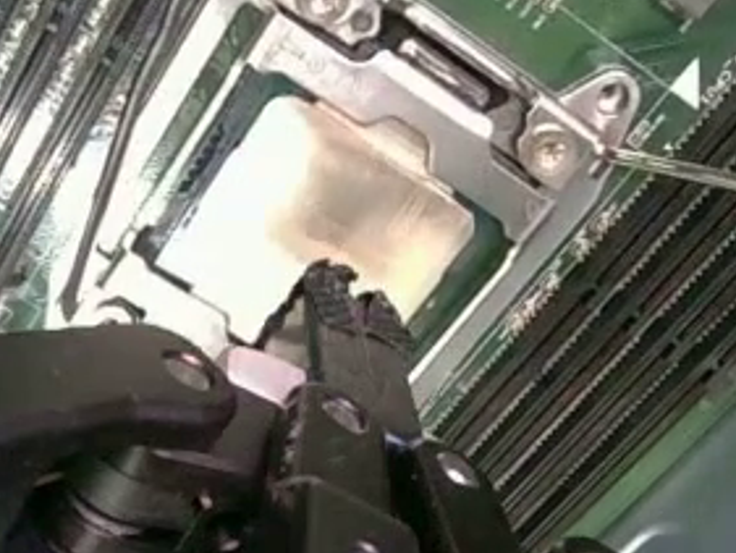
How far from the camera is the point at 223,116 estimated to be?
0.179 m

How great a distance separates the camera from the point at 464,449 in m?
0.213

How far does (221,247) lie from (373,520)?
0.313 feet

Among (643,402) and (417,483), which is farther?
(643,402)

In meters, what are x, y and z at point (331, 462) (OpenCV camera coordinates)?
(-0.004, 0.020, 0.110)

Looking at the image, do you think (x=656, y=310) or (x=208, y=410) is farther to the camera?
(x=656, y=310)

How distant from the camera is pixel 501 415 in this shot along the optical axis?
210 millimetres

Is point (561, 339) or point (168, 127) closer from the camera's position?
point (168, 127)

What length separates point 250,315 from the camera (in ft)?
0.630

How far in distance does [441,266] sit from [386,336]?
0.117 ft

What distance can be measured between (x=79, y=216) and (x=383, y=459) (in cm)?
9.2

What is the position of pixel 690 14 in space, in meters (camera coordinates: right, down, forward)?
(0.051, -0.041, 0.177)

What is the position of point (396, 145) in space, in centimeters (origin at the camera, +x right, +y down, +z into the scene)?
(0.4, -2.2, 18.0)

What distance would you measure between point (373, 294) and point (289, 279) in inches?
1.15

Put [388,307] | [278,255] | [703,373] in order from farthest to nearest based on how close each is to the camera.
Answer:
[703,373] > [278,255] > [388,307]

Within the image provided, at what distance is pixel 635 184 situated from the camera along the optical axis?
0.192m

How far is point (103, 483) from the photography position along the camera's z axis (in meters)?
0.102

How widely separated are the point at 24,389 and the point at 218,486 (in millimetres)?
25

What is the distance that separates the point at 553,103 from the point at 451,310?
0.042 meters

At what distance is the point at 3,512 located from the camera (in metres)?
0.092

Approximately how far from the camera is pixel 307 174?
0.592 feet

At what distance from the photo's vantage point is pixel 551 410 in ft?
0.688

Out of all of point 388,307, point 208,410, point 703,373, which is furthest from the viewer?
point 703,373
